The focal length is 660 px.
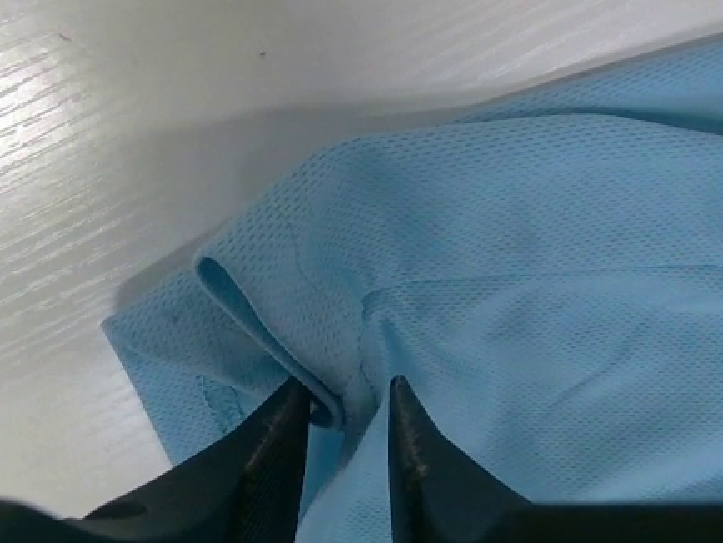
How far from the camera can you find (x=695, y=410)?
0.648ft

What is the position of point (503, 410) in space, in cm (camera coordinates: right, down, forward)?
(4.2, 4.1, 18.9)

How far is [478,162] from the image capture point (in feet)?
0.51

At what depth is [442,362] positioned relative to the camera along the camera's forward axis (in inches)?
6.96

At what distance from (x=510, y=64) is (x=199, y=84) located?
2.87 inches

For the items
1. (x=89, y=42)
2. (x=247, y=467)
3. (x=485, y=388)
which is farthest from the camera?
(x=485, y=388)

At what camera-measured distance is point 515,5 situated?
6.06 inches

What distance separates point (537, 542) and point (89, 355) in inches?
5.90

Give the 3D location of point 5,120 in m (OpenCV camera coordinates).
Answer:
(-0.073, -0.031, 0.136)

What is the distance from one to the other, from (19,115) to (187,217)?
1.56 inches

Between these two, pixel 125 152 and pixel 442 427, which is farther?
pixel 442 427

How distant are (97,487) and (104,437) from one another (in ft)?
0.06

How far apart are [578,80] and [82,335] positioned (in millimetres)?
136

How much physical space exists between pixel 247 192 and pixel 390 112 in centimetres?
3.8

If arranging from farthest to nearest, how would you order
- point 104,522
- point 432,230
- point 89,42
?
1. point 432,230
2. point 89,42
3. point 104,522

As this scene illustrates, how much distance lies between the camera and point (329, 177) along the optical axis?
148 millimetres

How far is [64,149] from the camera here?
14.1 cm

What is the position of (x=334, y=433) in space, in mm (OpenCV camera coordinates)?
(-7, 44, 175)

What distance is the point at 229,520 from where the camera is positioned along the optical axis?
74mm

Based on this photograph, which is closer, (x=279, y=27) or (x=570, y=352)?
(x=279, y=27)

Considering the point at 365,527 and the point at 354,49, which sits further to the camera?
the point at 365,527

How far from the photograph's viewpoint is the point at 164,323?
0.507ft

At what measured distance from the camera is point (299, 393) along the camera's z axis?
0.14 m
